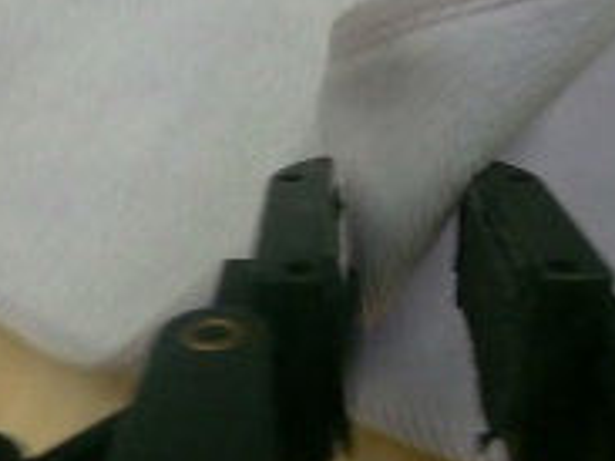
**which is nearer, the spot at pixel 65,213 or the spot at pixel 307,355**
spot at pixel 307,355

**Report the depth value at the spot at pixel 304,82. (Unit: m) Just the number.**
0.169

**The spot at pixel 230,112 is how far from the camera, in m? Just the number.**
0.170

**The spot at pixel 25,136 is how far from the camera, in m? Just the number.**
0.176

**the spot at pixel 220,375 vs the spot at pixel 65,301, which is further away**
spot at pixel 65,301

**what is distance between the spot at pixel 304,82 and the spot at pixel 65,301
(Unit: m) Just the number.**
0.071

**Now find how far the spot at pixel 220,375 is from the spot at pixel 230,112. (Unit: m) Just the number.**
0.110

